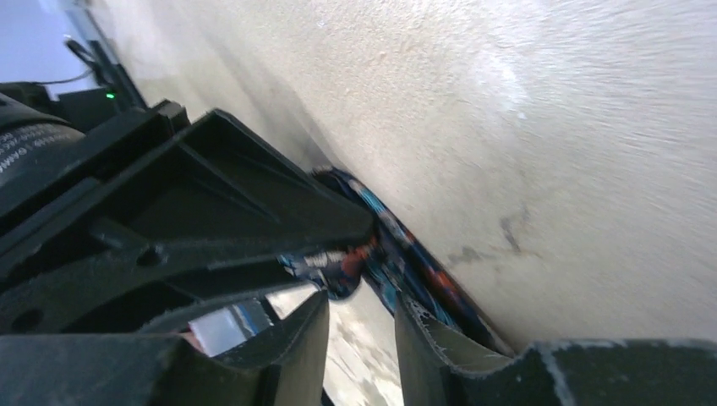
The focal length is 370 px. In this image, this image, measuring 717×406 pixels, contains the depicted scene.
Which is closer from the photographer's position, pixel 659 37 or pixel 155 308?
pixel 659 37

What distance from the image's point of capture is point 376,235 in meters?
0.16

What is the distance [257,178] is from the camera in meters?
0.15

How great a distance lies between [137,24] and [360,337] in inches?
13.03

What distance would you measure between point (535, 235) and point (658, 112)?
43mm

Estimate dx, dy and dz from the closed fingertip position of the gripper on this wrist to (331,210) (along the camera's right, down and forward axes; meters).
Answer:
(-0.012, -0.035, 0.004)

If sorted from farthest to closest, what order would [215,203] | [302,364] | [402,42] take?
[215,203] → [402,42] → [302,364]

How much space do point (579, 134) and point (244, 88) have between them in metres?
0.18

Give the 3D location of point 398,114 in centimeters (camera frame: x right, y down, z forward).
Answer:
(1.2, -3.2, 12.8)

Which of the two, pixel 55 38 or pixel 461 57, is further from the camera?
pixel 55 38

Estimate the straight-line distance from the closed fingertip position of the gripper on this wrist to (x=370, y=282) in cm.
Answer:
3.2

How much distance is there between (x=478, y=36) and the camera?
9.6cm

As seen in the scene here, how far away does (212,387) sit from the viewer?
0.04 m

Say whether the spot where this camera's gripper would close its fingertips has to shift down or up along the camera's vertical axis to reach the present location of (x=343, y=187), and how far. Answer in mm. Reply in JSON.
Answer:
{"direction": "up", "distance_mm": 45}

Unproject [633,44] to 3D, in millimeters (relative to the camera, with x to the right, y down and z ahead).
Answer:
(54, -33, 72)

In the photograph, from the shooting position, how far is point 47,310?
10.1 cm

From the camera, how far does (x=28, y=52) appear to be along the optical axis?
0.60 m

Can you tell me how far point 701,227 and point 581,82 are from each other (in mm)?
39

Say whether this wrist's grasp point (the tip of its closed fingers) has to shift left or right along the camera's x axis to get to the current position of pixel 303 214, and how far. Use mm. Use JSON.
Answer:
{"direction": "left", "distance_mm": 22}

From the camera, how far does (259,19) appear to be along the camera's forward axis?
17.1 cm

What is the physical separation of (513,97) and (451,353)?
0.214ft

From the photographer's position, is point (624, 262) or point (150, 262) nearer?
point (624, 262)

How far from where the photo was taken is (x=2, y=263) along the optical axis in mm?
99

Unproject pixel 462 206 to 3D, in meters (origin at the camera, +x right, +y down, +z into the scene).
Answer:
(0.032, 0.000, 0.121)

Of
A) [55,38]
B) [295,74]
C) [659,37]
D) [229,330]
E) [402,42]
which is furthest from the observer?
[55,38]

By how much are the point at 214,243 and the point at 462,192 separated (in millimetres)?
86

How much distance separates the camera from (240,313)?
406 millimetres
